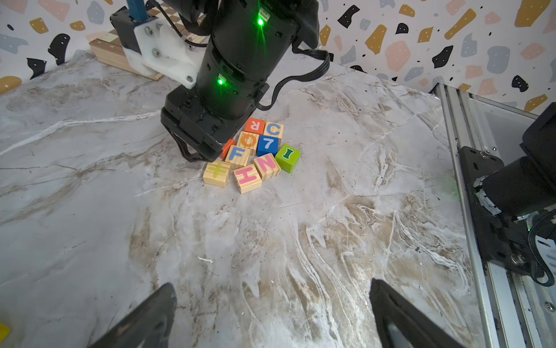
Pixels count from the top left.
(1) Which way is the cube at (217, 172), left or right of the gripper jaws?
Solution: Left
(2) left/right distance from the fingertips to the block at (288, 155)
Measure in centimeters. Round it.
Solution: 2 centimeters to the right
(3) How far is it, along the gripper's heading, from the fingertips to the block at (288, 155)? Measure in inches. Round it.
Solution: 8 inches
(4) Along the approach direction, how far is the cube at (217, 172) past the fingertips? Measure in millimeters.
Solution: 172 millimeters
